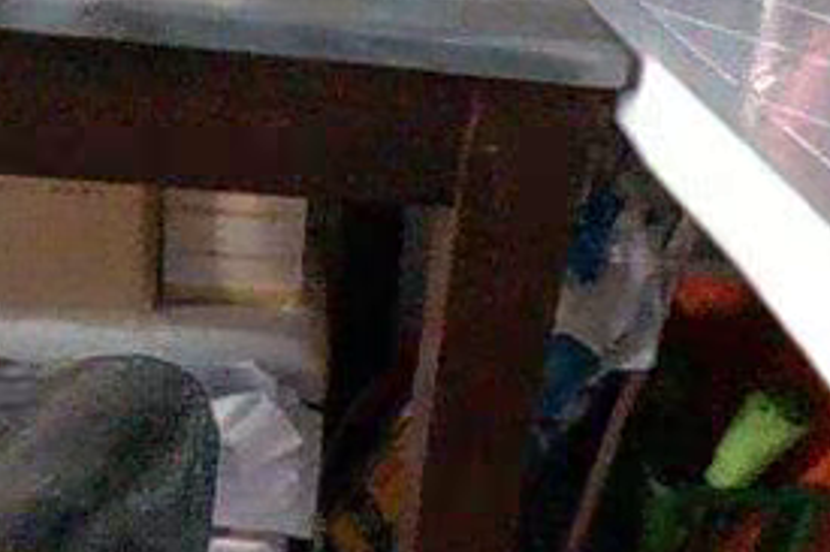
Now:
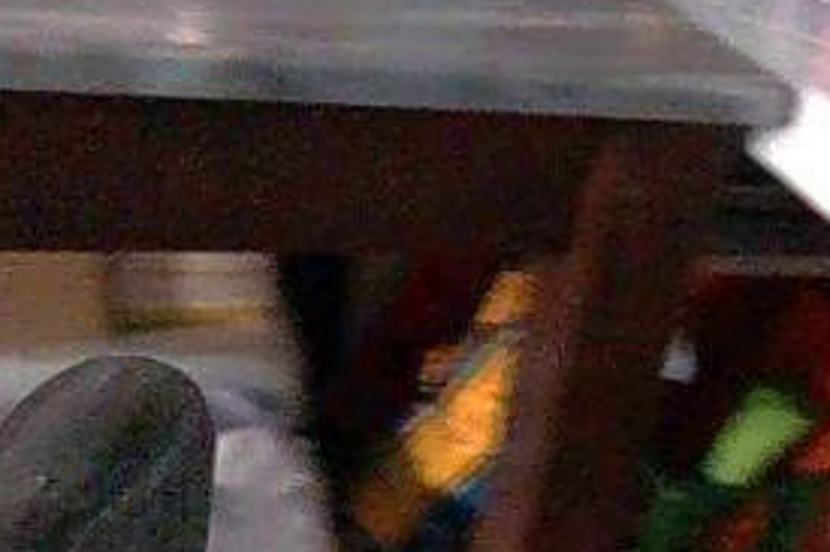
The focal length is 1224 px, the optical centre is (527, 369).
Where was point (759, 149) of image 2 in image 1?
[621, 116]
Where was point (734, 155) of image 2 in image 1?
[603, 122]
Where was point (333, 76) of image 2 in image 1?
[205, 26]
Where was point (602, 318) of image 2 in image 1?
[488, 269]
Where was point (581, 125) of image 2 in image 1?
[451, 85]
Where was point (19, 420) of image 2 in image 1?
on the gripper
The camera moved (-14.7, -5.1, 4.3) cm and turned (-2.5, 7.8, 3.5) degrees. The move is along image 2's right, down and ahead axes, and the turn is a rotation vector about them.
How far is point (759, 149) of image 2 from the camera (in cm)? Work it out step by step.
In image 1: (621, 116)
Lens distortion: small
With the camera's turn undone = (621, 116) rotated by (2.5, -7.8, -3.5) degrees = (437, 60)
Shift in x = 437 - 759 = -322 px
Pixels from centre = 437 - 527 = -90 px
Depth = (focal length * move right - pixels from centre * move ahead) / shift = (1224 * (-14.7) - (-90) * 4.3) / (-322) = (-17992.8 - (-387)) / (-322) = -17605.8 / (-322) = 54.7 cm
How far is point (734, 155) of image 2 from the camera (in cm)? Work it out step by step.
In image 1: (603, 122)
Lens distortion: small
With the camera's turn undone = (603, 122) rotated by (2.5, -7.8, -3.5) degrees = (419, 66)
Shift in x = 419 - 734 = -315 px
Pixels from centre = 419 - 527 = -108 px
Depth = (focal length * move right - pixels from centre * move ahead) / shift = (1224 * (-14.7) - (-108) * 4.3) / (-315) = (-17992.8 - (-464.4)) / (-315) = -17528.4 / (-315) = 55.6 cm
